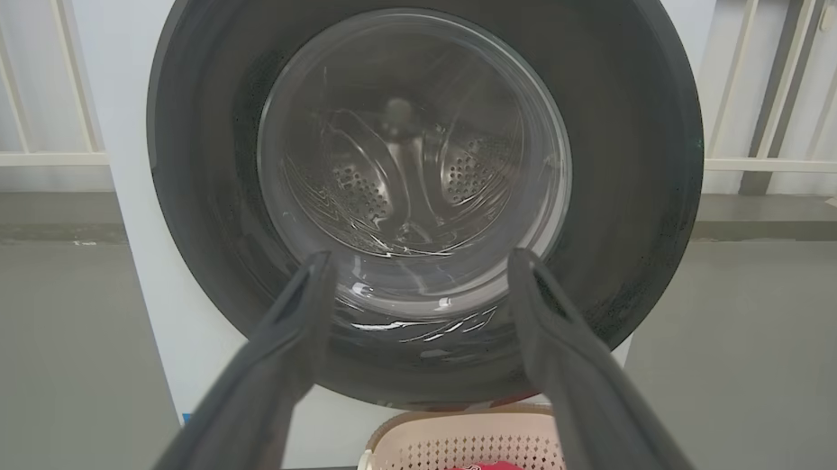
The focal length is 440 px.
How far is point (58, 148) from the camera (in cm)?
117.6
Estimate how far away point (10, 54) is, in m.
1.07
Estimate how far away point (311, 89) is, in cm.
43.0
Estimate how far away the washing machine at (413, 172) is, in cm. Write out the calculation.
Physical size ≈ 55.0 cm
Opposite edges: (112, 172), (701, 172)
Apparent size = 701 - 112 = 589 px
Depth = focal length · physical size / apparent size = 440 · 55.0 / 589 = 41.1 cm
